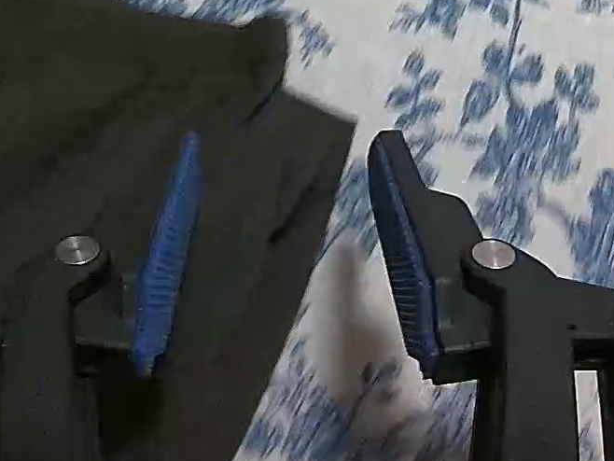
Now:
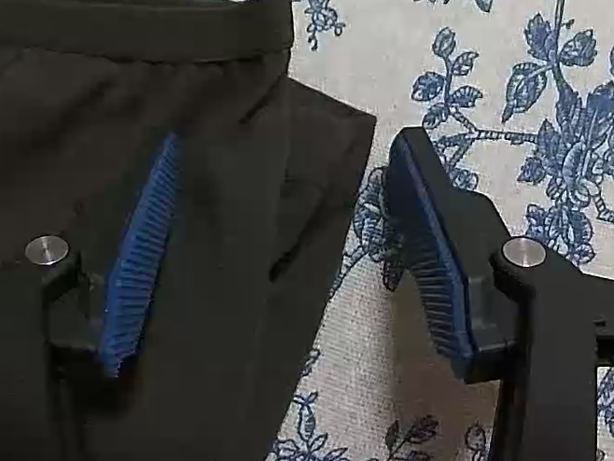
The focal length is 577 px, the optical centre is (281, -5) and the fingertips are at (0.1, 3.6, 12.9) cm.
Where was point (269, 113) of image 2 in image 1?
[268, 117]
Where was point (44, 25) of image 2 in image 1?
[78, 42]
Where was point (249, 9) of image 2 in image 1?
[251, 33]
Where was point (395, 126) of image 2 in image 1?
[372, 129]
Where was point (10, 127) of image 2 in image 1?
[39, 131]
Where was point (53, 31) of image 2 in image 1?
[87, 47]
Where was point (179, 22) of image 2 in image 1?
[192, 43]
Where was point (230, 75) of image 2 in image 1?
[234, 87]
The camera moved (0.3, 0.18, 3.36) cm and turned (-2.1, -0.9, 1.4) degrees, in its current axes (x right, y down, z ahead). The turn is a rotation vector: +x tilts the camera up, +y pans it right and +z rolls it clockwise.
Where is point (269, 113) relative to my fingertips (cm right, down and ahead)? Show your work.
Same point in image 1: (268, 117)
Lens distortion: small
With the camera's turn undone = (268, 117) rotated by (2.1, 0.9, -1.4) degrees = (280, 95)
Shift in y = 95 - 113 = -18 px
Pixels from centre = 95 - (-5) = 100 px
Depth = (focal length * move down - pixels from centre * move ahead) / shift = (577 * 0.18 - 100 * 3.36) / (-18) = (103.86 - 336) / (-18) = -232.14 / (-18) = 12.9 cm
Right of the camera = (x - centre x) * depth / focal length = (269 - 281) * 12.9 / 577 = -0.3 cm
Down from the camera = (y - centre y) * depth / focal length = (113 - (-5)) * 12.9 / 577 = 2.6 cm
From the fingertips = (right, down, depth) - fingertips = (-0.3, 2.6, 12.9) - (0.1, 3.6, 12.9) = (-0.4, -1.0, 0.0) cm
Is that point where the fingertips would close? yes
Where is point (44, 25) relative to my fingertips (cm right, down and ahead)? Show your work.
Same point in image 1: (78, 42)
Lens distortion: too large to triangulate
Depth by eye ~ 15.4 cm
Right of the camera ~ -6.8 cm
Down from the camera ~ 0.9 cm
From the fingertips = (right, down, depth) - fingertips = (-6.8, 0.9, 15.4) - (0.1, 3.6, 12.9) = (-6.9, -2.7, 2.5) cm
Is that point where the fingertips would close? no
